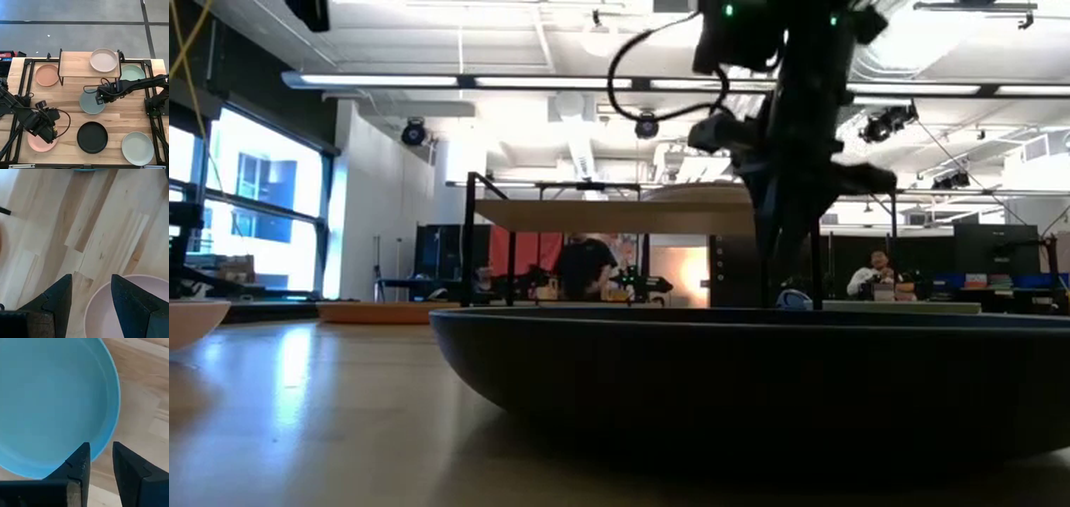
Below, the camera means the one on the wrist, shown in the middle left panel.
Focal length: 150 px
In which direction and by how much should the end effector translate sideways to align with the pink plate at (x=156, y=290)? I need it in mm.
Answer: right: 122 millimeters
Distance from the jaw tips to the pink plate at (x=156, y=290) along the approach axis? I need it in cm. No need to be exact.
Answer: approx. 13 centimeters
